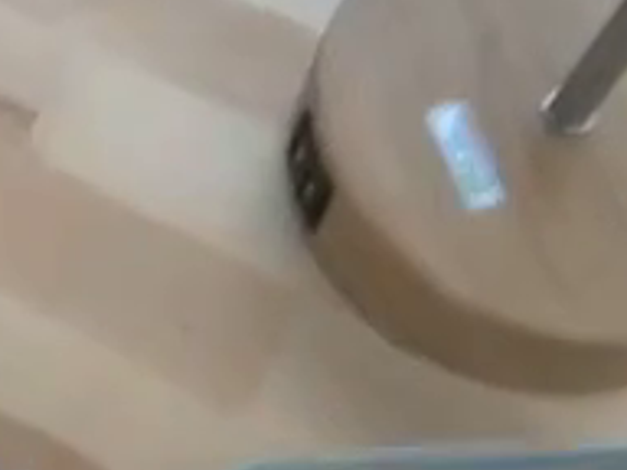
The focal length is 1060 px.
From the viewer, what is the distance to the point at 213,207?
31.6 cm

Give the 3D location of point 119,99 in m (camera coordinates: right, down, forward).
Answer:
(-0.060, -0.042, 0.329)

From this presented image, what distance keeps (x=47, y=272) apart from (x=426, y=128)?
0.111 m

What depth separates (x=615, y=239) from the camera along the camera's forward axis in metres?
0.299

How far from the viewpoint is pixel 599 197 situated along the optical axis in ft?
0.998

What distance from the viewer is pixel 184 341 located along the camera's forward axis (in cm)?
29.2

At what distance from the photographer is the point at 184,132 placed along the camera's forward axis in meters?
0.328

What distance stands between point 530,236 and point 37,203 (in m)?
0.135

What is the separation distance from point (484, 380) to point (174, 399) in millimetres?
85

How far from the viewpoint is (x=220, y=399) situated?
286mm

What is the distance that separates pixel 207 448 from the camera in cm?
27.8

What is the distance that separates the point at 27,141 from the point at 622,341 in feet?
0.566

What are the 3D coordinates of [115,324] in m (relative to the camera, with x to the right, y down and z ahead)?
(-0.055, 0.024, 0.290)

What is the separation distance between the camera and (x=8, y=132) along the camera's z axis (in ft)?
1.033

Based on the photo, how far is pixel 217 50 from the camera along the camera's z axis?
1.134ft

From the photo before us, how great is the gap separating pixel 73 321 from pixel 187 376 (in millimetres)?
35

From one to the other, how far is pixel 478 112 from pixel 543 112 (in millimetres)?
18

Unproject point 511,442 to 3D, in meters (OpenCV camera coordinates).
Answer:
(0.052, 0.057, 0.299)
